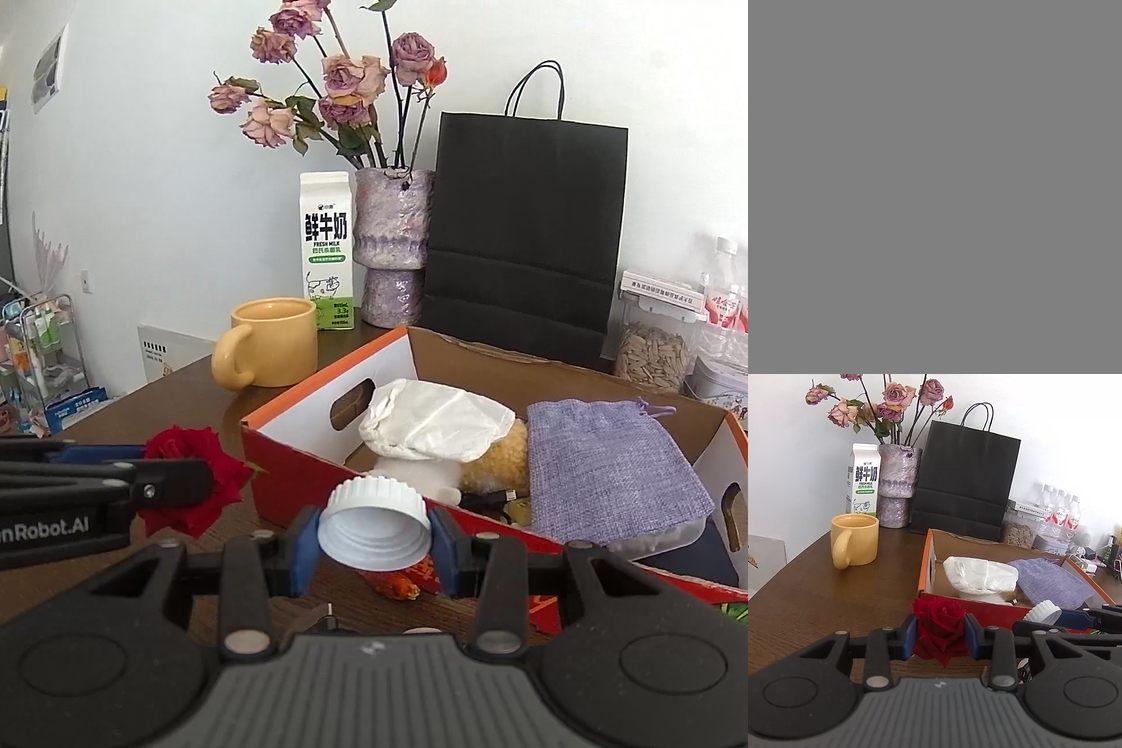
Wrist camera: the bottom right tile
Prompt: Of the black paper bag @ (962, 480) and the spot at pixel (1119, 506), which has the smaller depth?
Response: the black paper bag @ (962, 480)

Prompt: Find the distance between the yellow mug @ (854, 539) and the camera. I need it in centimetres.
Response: approximately 35.7 cm

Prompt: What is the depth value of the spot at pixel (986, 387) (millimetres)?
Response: approximately 508 mm

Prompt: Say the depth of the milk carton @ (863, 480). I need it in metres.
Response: approximately 0.494 m

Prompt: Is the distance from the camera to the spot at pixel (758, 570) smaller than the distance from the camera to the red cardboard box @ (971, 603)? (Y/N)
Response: N

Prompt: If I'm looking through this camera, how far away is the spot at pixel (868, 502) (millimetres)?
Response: approximately 529 mm

